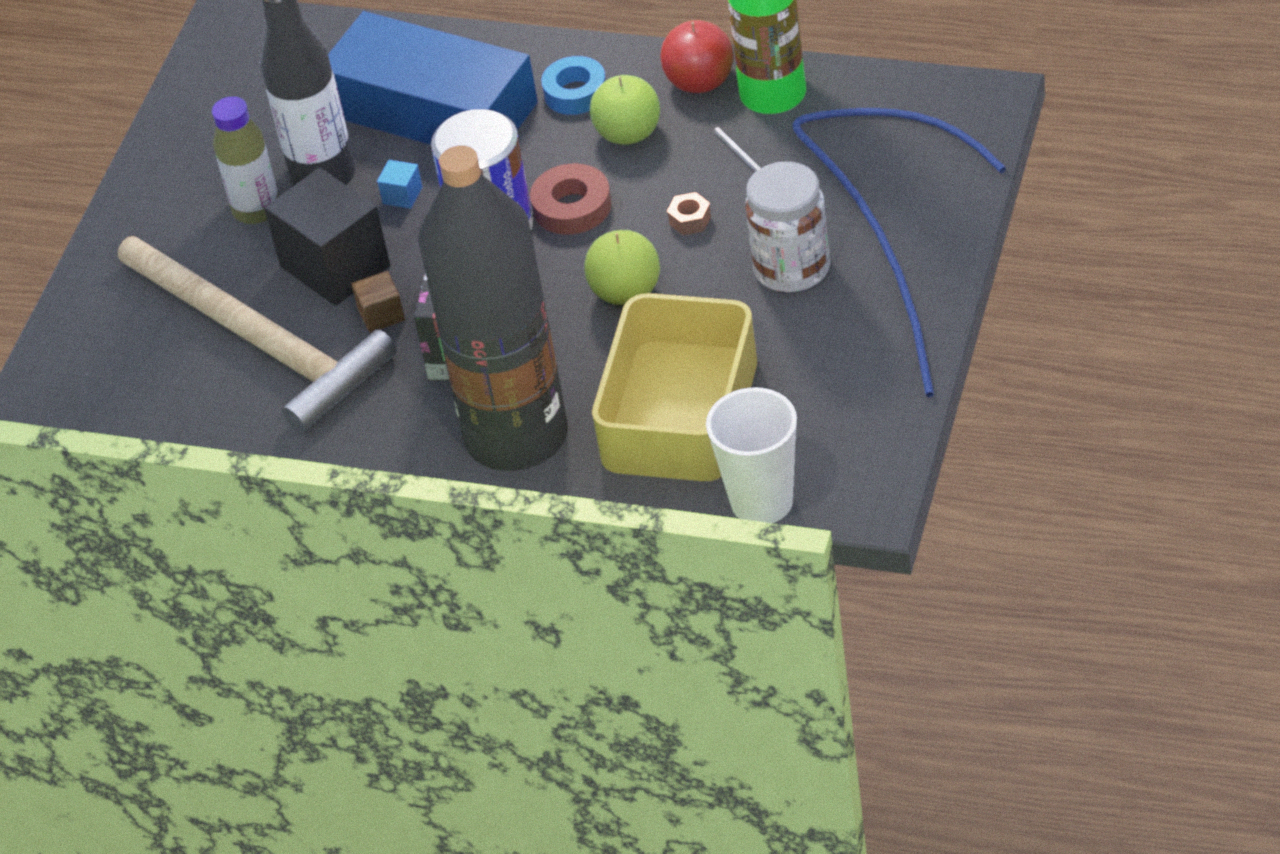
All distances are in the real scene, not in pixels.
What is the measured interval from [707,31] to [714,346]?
34.1 centimetres

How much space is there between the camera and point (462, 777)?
264.5 centimetres

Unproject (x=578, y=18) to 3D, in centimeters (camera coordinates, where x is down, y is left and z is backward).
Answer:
(-53.5, 8.0, -445.1)

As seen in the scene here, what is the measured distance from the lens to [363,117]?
3087 millimetres

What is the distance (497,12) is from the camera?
447.8 centimetres

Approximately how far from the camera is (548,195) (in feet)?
9.778

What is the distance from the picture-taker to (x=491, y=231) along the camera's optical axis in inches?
102.94

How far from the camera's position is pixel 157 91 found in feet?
10.377

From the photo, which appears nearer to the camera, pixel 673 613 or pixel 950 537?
pixel 673 613

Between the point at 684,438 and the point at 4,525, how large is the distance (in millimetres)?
545

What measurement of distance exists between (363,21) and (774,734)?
3.036 ft

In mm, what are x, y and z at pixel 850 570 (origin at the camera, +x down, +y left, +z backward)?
(159, -233, -3769)

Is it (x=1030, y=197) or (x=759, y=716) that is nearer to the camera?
(x=759, y=716)

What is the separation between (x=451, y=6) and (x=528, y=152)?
1488mm

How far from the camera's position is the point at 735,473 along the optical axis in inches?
105.15

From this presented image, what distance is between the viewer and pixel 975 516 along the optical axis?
3801 mm

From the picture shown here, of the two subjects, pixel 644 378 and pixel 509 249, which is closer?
pixel 509 249
